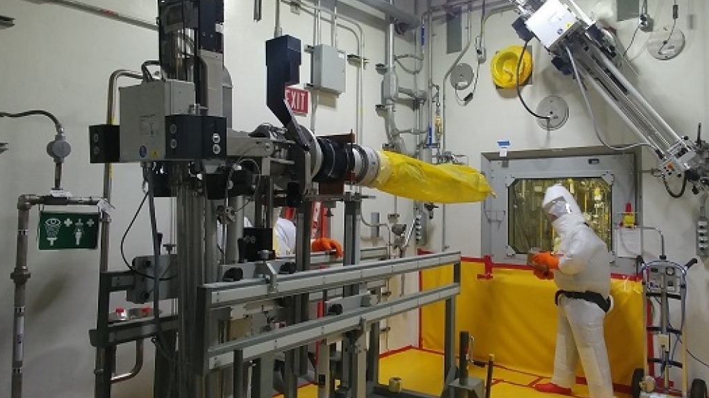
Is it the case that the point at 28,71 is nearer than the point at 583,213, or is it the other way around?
the point at 28,71

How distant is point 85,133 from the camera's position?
3.30 m

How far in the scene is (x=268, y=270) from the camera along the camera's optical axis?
205cm

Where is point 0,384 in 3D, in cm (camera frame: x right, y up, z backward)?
(-190, -99, -302)

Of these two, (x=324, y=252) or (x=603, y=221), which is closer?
(x=324, y=252)

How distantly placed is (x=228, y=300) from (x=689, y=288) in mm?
3834

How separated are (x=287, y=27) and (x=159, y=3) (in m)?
2.38

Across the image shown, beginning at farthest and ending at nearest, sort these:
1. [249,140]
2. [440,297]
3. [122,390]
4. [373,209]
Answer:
1. [373,209]
2. [122,390]
3. [440,297]
4. [249,140]

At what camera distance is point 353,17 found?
510 cm

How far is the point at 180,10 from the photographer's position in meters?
2.06

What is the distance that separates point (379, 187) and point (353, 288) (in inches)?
21.7

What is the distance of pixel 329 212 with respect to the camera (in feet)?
11.6

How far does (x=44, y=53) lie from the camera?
312 cm

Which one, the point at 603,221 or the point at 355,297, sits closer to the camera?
the point at 355,297

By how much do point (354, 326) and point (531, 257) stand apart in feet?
7.96

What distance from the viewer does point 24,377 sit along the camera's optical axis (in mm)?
3114

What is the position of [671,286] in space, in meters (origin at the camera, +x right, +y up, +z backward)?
(2.30, -0.63, -3.78)

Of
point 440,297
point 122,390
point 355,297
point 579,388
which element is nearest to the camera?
point 355,297

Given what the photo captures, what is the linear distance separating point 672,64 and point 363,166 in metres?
3.11

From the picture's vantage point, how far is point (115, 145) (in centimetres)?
217

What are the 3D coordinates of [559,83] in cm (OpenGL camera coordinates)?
(189, 106, -476)

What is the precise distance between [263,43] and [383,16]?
169cm

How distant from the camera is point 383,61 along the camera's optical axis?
5.44m
